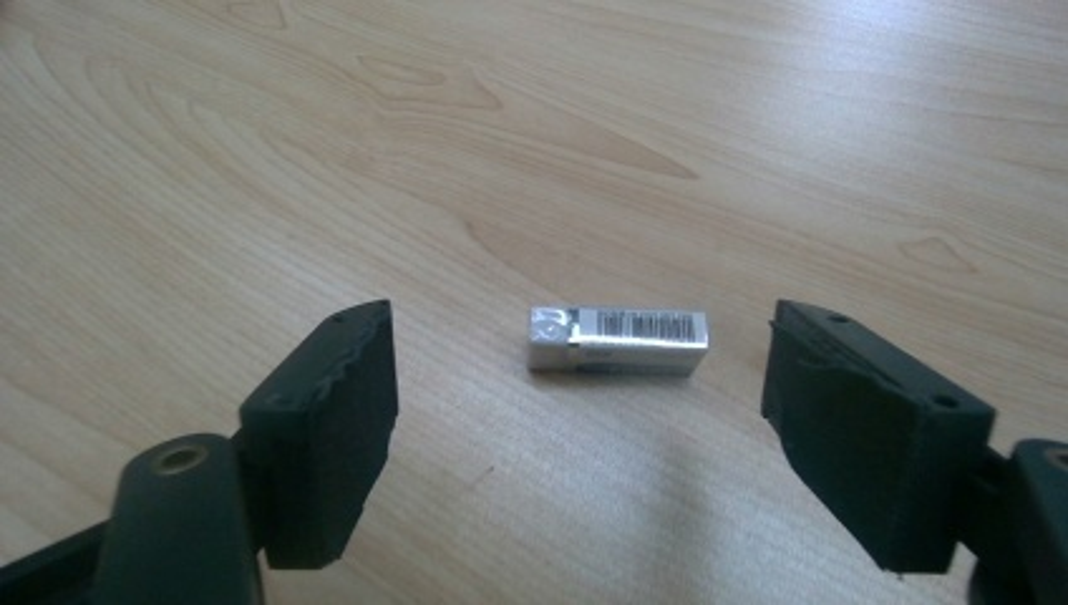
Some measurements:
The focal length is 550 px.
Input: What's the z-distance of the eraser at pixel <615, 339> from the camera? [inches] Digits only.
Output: 5
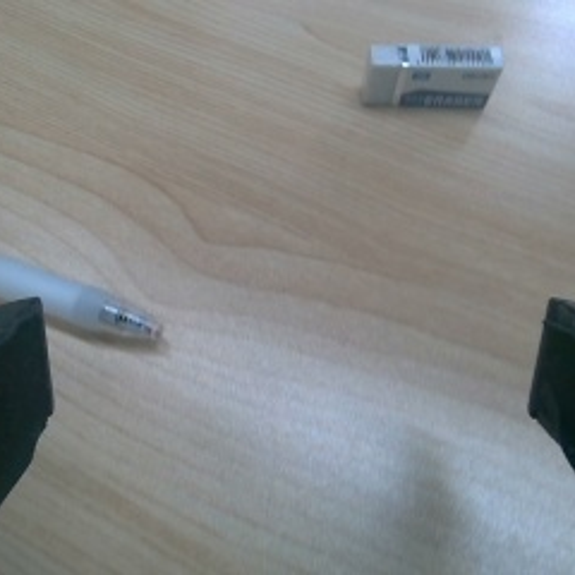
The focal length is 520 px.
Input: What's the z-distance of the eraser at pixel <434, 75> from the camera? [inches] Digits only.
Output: 7
